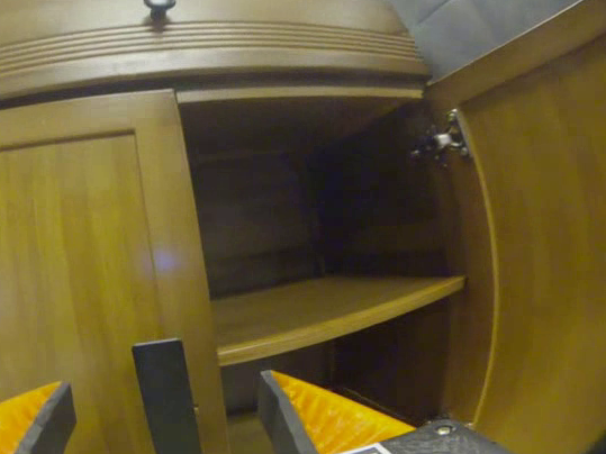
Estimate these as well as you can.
Distance between the surface at column 259, row 107 and the surface at column 77, row 372 please
Answer in millimeters.
301
How far away from the viewer does the surface at column 223, row 190 sit, in millimeters?
611
How far is the surface at column 349, row 199 from where the picture was taken, in millimeters?
582
